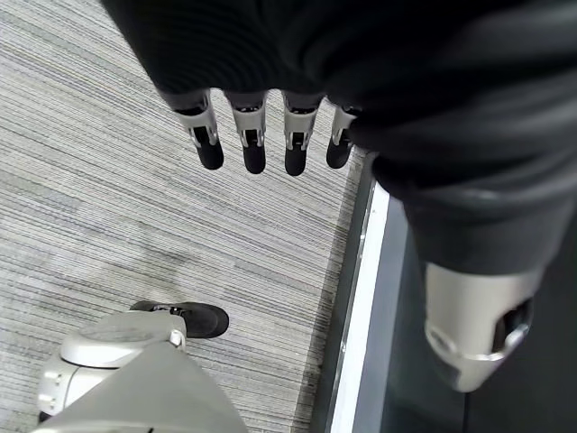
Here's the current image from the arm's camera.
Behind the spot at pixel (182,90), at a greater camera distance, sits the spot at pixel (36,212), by 425 mm.
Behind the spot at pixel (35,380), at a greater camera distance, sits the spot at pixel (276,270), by 208 mm.
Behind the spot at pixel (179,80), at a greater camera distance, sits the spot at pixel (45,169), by 450 mm.
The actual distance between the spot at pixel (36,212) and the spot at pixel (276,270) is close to 471 mm.
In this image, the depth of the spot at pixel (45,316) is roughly 489 mm.
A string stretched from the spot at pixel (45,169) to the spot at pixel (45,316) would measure 270 mm.
